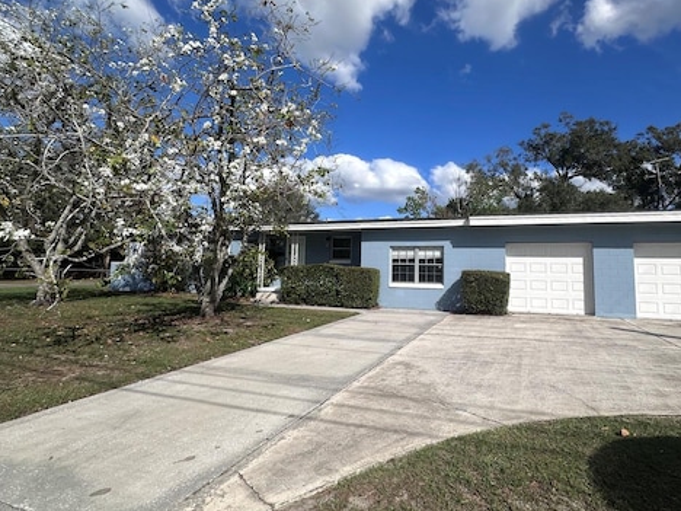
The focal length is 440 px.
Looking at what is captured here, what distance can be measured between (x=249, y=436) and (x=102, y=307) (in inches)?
425

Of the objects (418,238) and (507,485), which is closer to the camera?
(507,485)

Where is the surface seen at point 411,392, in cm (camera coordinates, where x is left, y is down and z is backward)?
(-83, 157, -510)

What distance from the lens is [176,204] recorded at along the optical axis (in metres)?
8.22

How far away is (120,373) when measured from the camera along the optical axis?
6.21 metres

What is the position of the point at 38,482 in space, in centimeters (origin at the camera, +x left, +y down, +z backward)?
(207, 156, -337)

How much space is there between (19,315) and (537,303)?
13.5 m

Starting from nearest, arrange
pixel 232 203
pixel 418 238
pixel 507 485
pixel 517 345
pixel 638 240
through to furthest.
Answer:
pixel 507 485 → pixel 517 345 → pixel 232 203 → pixel 638 240 → pixel 418 238

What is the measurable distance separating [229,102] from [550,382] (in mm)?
7626

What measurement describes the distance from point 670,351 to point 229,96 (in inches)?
368

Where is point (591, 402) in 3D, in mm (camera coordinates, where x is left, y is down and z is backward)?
(-2698, 1572, -4559)

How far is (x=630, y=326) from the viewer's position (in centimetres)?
979

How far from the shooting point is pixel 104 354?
7266 mm

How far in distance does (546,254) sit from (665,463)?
33.5 ft

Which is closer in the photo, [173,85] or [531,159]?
[173,85]

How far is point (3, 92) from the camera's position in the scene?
9.91 meters

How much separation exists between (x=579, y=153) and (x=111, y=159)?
3630 centimetres

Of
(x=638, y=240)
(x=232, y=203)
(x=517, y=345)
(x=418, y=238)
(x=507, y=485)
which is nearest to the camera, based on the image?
(x=507, y=485)

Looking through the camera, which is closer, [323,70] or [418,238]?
[323,70]

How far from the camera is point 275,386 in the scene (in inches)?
217

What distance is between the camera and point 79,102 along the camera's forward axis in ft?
29.0

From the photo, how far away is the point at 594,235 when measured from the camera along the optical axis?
11.6 m

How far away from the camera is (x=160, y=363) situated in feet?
22.0
